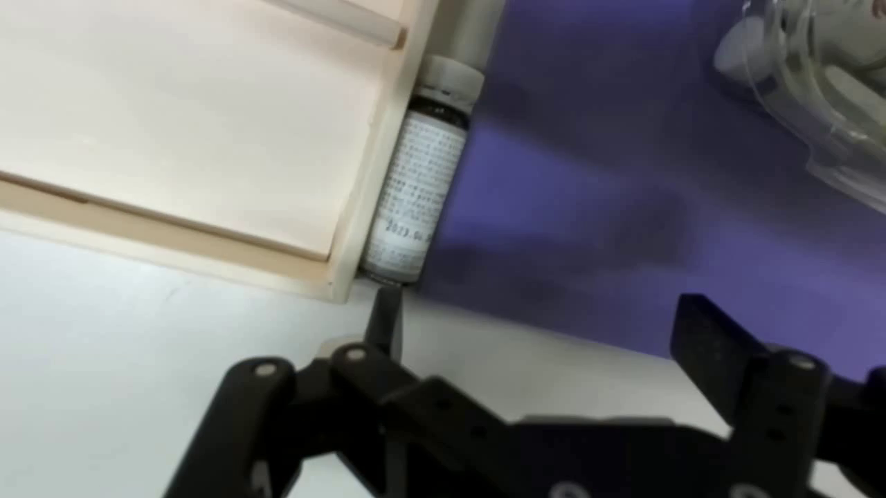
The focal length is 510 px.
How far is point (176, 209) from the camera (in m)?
0.18
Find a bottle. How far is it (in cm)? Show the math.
Pixel: (429, 147)
Edge pixels: (391, 162), (451, 181)
Size in pixels = sqrt((451 - 391)^2 + (181 - 162)^2) = 63 px
True size: about 2.2 cm
Depth = focal length * true size / size in pixels = 510 * 2.2 / 63 = 17.8 cm
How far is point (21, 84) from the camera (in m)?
0.16
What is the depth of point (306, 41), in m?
0.17
